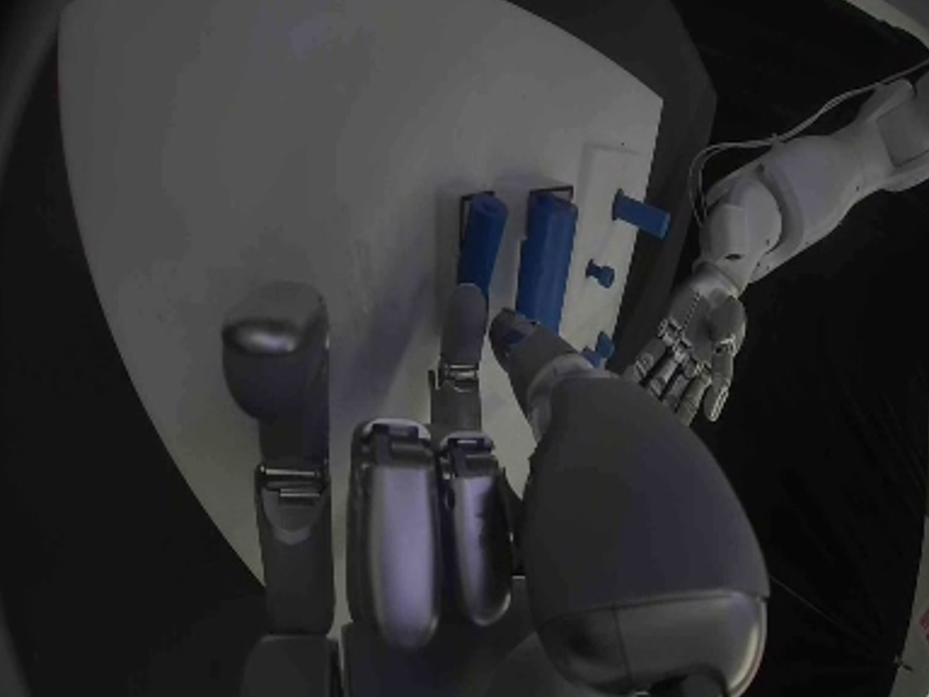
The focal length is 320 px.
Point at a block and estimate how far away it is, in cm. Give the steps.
Position in the image: (547, 250)
Opposite edges: (521, 254), (569, 262)
Apparent span = sqrt((569 - 521)^2 + (262 - 254)^2) = 49 px
True span ≈ 2.4 cm
Depth = focal length * true span / apparent span = 320 * 2.4 / 49 = 15.7 cm
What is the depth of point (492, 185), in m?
0.14
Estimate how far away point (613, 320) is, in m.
0.37
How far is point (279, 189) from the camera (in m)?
0.07
